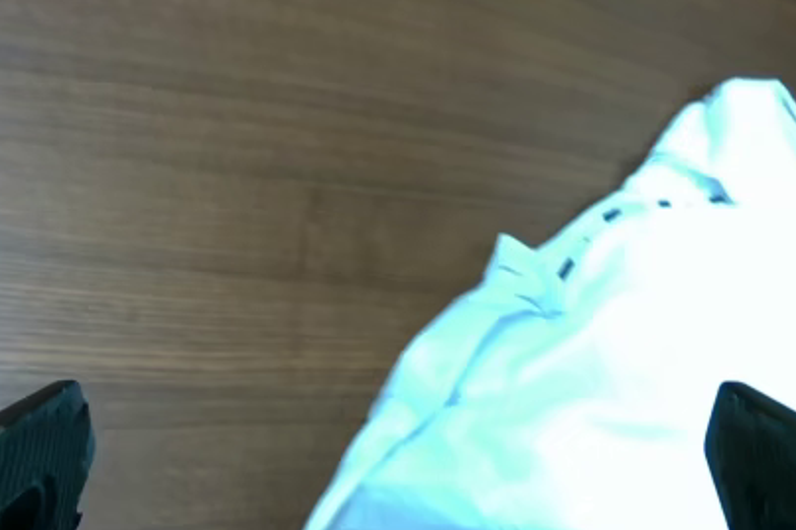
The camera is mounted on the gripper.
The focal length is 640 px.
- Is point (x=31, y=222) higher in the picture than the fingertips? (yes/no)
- Yes.
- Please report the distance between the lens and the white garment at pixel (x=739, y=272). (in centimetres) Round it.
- That's 45 centimetres.
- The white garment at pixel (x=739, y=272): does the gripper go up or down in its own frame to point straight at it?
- The gripper should go down.
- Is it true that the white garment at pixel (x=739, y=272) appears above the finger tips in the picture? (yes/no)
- Yes.
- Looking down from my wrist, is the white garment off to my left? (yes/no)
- no
